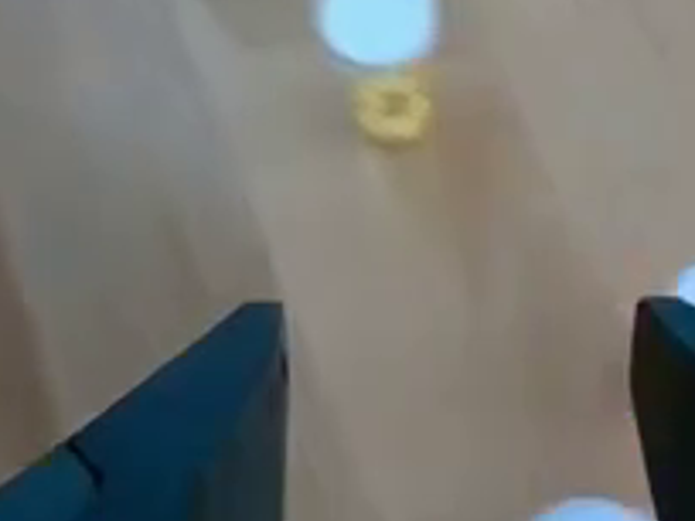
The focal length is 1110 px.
Operator: Looking at this photo, is the spot at pixel (52, 69) or the spot at pixel (516, 321) farther from where the picture was taken?
Robot: I'd go with the spot at pixel (52, 69).
Operator: Compute the norm of the vector from the spot at pixel (383, 240) to the spot at pixel (594, 80).
Robot: Straight line: 7.6 cm.
Operator: Need depth of the spot at pixel (621, 5) from the camera.
Robot: Its depth is about 31.3 cm.
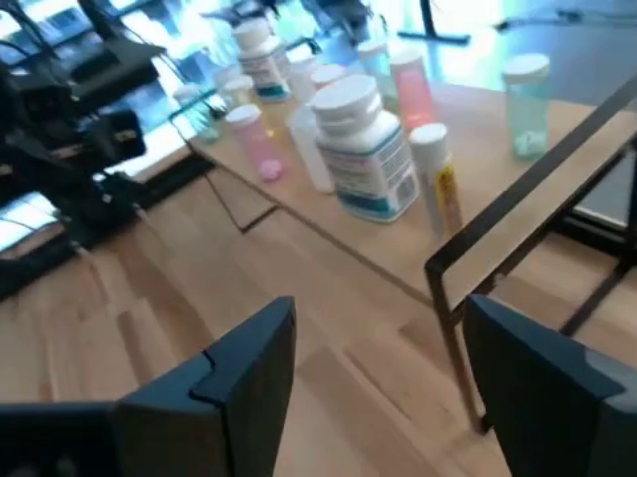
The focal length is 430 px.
Operator: Looking at this photo, is the spot at pixel (352, 233) or the spot at pixel (441, 204) farther from where the picture was taken?
Robot: I'd go with the spot at pixel (352, 233).
Operator: Compute the norm of the vector from the spot at pixel (469, 293) to the spot at pixel (441, 204).
Robot: Straight line: 4.8 cm.
Operator: Need depth of the spot at pixel (469, 293) from the camera.
Robot: Its depth is about 21.6 cm.
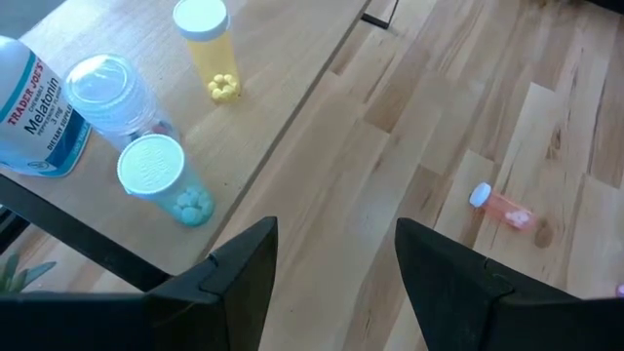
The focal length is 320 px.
Operator: Looking at this photo, is the spot at pixel (127, 203) or the spot at pixel (28, 102) farther from where the picture was taken?
Robot: I'd go with the spot at pixel (127, 203).
Operator: Compute the norm of the vector from the spot at pixel (64, 175) to the spot at pixel (140, 280).
Robot: Straight line: 9.7 cm.
Operator: Need depth of the spot at pixel (289, 44) from the camera.
Robot: Its depth is about 22.9 cm.
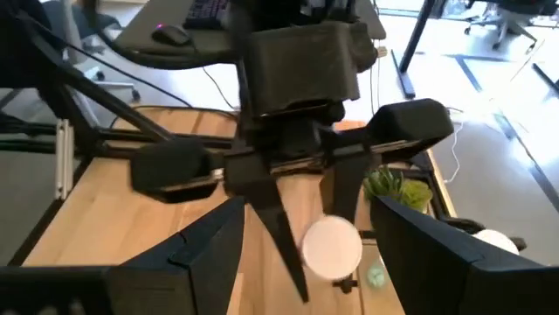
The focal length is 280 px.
Operator: Looking at this photo, is the spot at pixel (247, 171) or the spot at pixel (89, 248) farther from where the picture was taken?
Robot: I'd go with the spot at pixel (89, 248).
Operator: Compute the norm of the vector from the spot at pixel (268, 283) to the spot at pixel (348, 142).
Robot: Straight line: 34.8 cm.
Operator: Need depth of the spot at pixel (67, 94) from the camera.
Robot: Its depth is about 49.0 cm.
